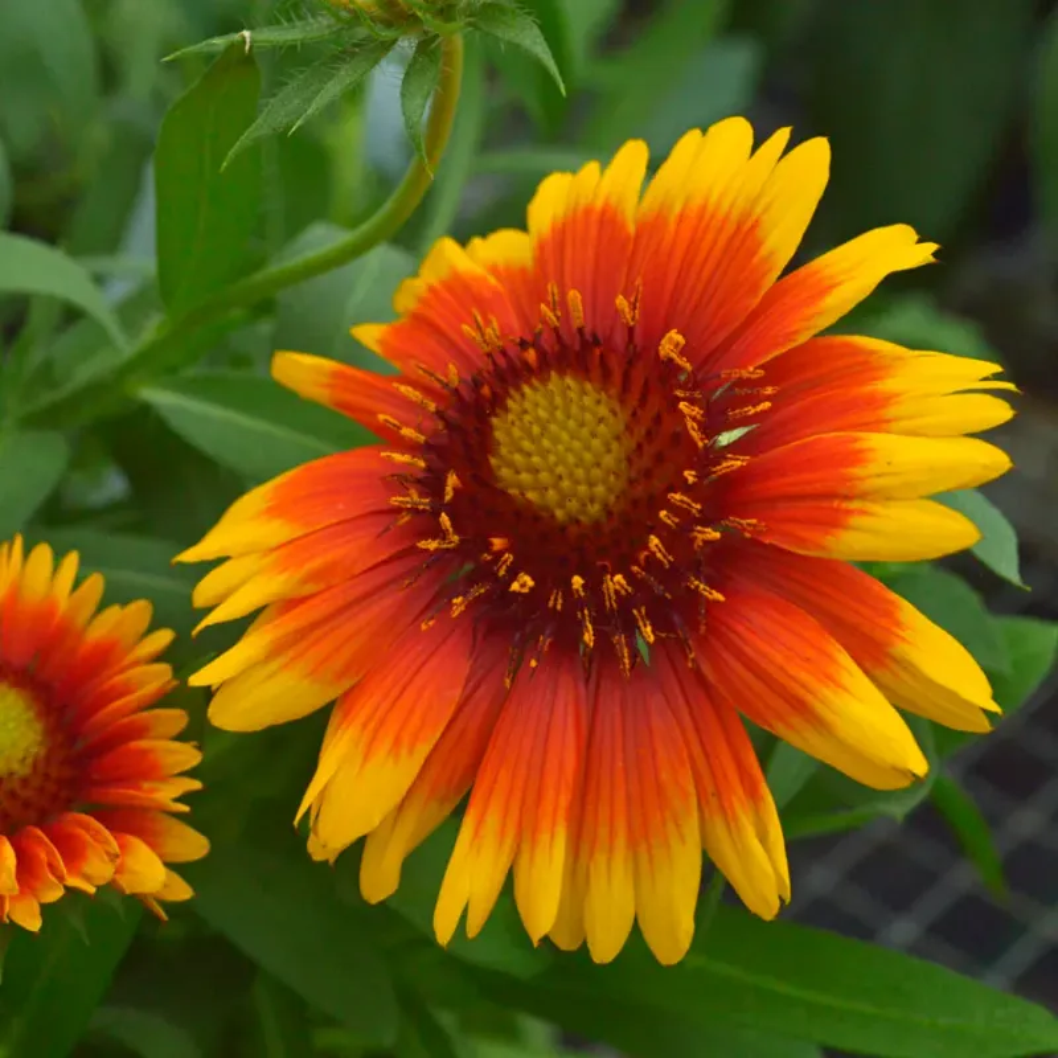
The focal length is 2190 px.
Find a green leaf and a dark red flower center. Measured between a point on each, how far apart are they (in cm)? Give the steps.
Green leaf: at (203, 184), depth ~ 22.9 cm
Dark red flower center: at (578, 487), depth ~ 21.1 cm
Difference across the image ~ 5.0 cm
Depth difference = 22.9 - 21.1 = 1.8 cm
Straight-line distance = sqrt(difference across the image**2 + depth difference**2) = sqrt(5.0**2 + 1.8**2) = 5.3 cm
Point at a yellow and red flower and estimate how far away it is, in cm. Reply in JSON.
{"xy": [612, 549], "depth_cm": 21.1}
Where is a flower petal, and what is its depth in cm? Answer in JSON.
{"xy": [439, 775], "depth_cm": 20.5}
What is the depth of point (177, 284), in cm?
23.5
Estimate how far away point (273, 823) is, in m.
0.238
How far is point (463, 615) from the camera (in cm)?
21.3
